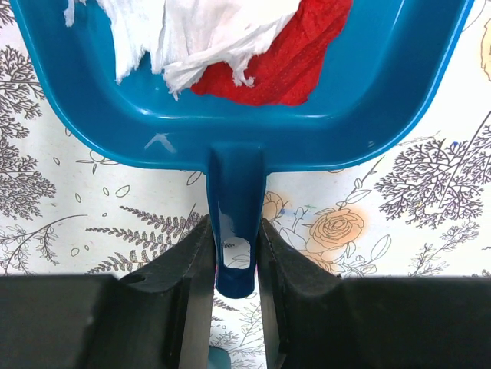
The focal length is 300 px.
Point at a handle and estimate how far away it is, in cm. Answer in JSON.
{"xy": [235, 176], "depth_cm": 10.7}
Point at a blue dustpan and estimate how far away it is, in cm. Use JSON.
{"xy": [386, 63], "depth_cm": 10.1}
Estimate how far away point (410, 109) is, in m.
0.091
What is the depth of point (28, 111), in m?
0.117
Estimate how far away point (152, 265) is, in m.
0.085
